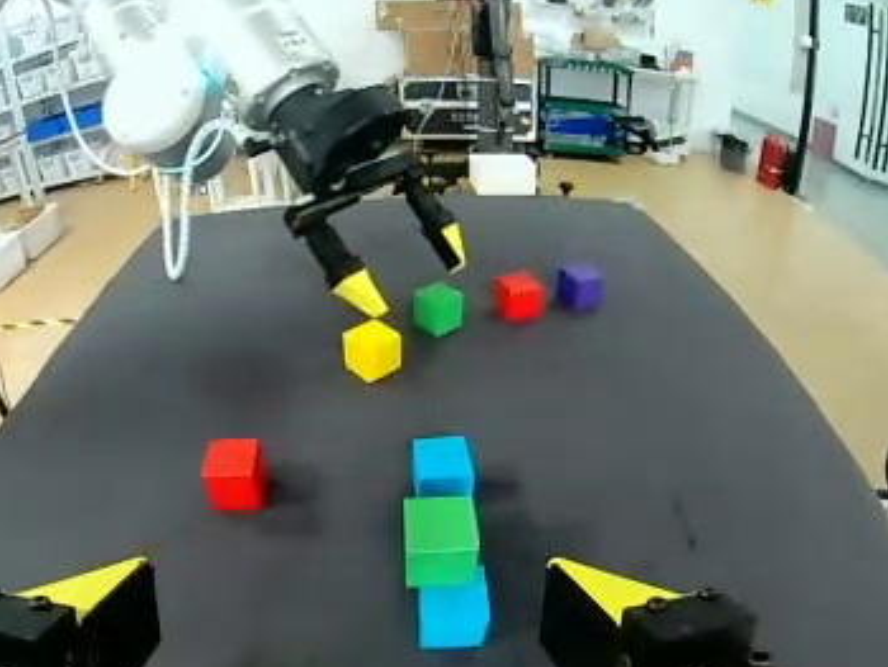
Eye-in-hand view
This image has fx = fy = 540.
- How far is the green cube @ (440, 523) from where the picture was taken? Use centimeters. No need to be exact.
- ~22 cm
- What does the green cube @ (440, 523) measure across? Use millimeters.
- ~30 mm
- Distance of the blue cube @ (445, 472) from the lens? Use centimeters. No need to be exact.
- ~28 cm
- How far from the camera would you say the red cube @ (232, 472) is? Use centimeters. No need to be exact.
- ~29 cm
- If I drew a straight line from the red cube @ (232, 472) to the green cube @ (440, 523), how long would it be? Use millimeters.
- ~126 mm
